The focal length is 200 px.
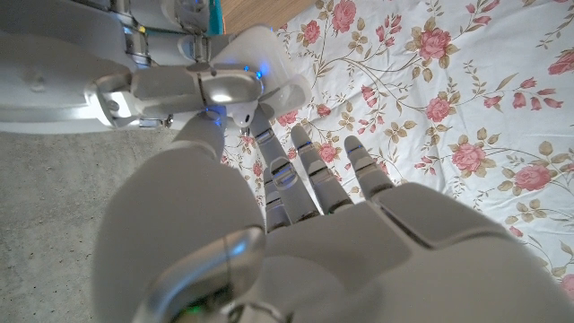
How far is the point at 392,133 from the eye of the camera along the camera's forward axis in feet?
1.692

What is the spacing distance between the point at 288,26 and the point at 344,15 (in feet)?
0.526

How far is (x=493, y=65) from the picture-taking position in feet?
1.296

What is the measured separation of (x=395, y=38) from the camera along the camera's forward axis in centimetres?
46.0

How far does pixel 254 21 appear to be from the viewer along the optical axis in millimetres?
511

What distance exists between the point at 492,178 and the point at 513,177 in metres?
0.031

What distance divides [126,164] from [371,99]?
879mm

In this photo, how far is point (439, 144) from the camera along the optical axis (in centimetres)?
46.5

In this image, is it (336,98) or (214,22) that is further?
(336,98)

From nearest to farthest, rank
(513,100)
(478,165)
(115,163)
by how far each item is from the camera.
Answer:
1. (513,100)
2. (478,165)
3. (115,163)

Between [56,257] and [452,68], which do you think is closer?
[452,68]

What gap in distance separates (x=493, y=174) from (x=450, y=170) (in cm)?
7.4

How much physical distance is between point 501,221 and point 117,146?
3.834ft

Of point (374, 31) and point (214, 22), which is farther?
point (374, 31)

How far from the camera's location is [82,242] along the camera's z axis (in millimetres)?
620

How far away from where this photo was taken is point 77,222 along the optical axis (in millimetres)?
619

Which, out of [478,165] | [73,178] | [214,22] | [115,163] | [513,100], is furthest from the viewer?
[115,163]

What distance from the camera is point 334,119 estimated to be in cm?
58.4

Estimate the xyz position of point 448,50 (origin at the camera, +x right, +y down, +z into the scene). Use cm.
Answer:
(35.1, -22.3, 42.0)

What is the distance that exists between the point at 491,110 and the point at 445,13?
207mm

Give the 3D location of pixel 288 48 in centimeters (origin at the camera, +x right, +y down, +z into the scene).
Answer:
(1.7, -32.1, 59.6)

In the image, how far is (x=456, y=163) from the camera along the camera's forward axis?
1.505 ft

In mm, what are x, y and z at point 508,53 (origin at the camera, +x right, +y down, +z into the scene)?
(432, -198, 382)
